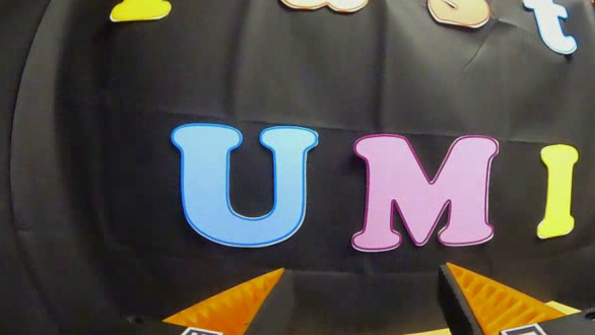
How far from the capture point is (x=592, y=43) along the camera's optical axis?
618mm

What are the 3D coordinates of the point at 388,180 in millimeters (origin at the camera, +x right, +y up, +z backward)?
(188, -32, -658)

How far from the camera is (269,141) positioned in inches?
25.65

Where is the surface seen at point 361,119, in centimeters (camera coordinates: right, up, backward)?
(13.3, 11.3, -65.7)

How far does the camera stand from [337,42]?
645mm

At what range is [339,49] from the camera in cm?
64.6

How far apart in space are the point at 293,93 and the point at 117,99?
424 mm

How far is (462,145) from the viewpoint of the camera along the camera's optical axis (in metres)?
0.645

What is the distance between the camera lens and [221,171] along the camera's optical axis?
2.178 feet

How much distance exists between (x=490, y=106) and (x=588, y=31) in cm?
53.2

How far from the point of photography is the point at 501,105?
0.649 m

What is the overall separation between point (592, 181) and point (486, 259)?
0.419 m

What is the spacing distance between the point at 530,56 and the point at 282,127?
0.666m

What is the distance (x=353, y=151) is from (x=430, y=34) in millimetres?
359

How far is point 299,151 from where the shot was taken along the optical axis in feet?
2.144

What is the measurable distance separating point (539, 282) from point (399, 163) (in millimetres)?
599

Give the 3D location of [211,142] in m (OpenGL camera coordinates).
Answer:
(-0.180, 0.054, -0.658)

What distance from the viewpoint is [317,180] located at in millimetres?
665
